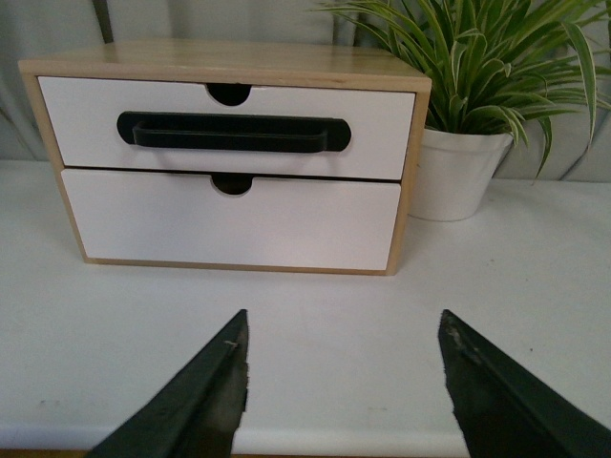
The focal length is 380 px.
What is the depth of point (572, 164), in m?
0.658
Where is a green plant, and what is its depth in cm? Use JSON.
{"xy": [527, 75], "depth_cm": 44.6}
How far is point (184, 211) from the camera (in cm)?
37.8
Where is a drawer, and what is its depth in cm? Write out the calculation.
Position in the image: (86, 107)
Edge pixels: (52, 121), (406, 136)
Apparent size = √((406 - 52)² + (136 - 121)²) = 354 px
Actual size ≈ 31.5 cm
Distance from the camera = focal length × actual size / apparent size = 380 × 31.5 / 354 = 33.8 cm
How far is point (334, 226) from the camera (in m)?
0.386
